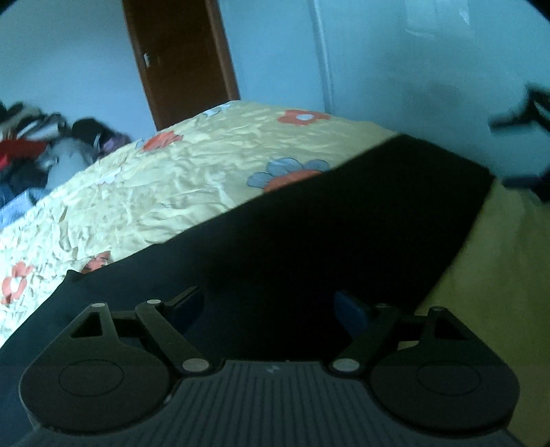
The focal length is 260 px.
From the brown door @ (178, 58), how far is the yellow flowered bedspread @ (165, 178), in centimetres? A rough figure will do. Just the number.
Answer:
224
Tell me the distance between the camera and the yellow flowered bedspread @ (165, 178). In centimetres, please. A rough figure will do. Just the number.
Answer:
36
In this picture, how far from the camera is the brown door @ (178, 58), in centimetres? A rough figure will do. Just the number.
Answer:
186
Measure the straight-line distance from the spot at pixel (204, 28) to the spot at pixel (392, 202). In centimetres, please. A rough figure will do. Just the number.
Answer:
259
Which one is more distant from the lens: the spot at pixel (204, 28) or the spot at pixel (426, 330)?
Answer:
spot at pixel (204, 28)
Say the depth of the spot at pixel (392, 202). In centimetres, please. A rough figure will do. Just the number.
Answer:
22
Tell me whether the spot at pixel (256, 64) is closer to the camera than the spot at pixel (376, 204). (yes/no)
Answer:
No
